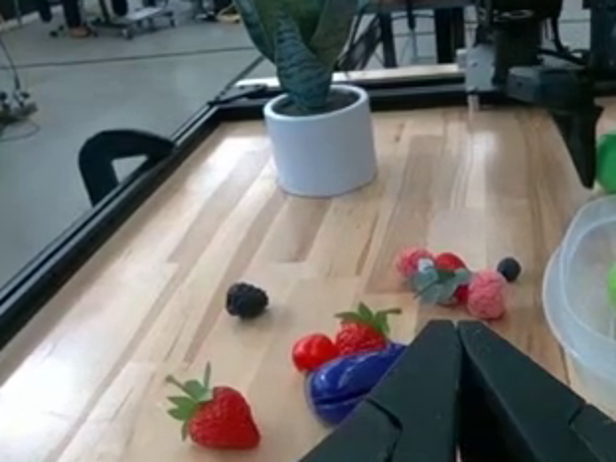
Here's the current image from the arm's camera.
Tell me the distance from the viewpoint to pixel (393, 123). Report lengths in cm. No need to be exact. It's 72 cm away.
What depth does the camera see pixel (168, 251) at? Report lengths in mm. I'd estimate 517 mm.
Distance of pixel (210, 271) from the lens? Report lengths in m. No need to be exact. Maybe 0.47 m.
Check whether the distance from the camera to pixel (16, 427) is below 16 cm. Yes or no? No.
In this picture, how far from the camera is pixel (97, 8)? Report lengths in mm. 5385 mm from the camera.
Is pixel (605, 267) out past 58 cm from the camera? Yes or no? No.
